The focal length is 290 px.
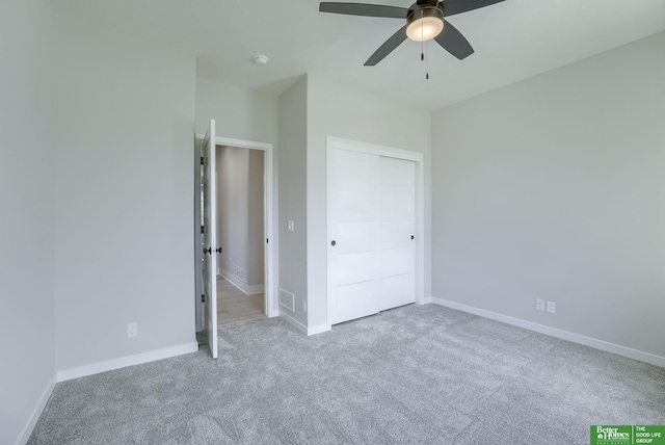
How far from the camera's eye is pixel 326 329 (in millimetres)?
3258

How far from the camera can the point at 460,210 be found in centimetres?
399

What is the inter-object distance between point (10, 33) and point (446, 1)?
2464 millimetres

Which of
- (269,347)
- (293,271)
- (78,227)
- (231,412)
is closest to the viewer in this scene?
(231,412)

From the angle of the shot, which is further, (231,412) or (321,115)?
(321,115)

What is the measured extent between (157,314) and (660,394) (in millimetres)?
3951

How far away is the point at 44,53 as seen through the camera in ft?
6.67

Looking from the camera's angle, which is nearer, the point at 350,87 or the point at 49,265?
the point at 49,265

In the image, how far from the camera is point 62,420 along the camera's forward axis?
181 cm

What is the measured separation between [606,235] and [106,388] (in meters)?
4.45

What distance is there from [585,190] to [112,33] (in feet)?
14.9

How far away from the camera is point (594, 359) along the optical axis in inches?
103

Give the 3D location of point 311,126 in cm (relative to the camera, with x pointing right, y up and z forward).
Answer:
(-23, 105, 319)

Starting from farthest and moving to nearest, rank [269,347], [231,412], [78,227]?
[269,347]
[78,227]
[231,412]

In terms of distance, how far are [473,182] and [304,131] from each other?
2296 millimetres

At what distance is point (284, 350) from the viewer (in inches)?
109

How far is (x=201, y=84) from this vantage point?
3277mm

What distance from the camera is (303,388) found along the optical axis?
2158 millimetres

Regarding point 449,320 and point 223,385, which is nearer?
point 223,385

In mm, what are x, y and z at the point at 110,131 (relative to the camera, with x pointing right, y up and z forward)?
(-1834, 752, 2414)

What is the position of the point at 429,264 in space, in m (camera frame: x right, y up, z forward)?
(1.46, -0.63, 4.38)

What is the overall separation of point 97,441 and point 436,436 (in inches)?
76.1

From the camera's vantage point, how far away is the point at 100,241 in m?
2.37
